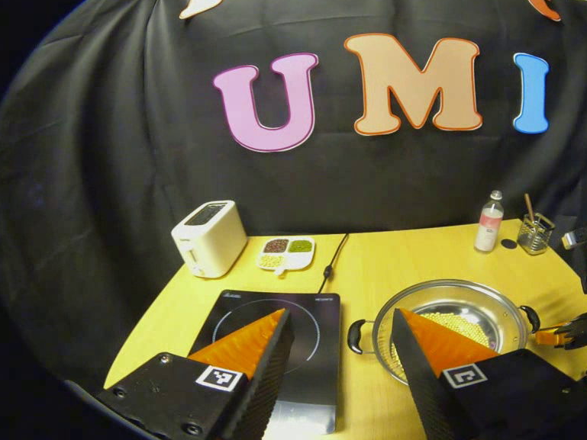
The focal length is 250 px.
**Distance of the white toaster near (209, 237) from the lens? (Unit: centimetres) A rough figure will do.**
59 cm

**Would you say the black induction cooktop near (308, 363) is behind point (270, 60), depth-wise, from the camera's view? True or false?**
false

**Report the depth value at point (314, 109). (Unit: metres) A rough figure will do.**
0.55 m

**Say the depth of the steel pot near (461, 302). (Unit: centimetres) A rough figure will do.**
35 cm

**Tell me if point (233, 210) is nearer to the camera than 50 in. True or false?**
true

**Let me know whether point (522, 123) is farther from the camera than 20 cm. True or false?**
true

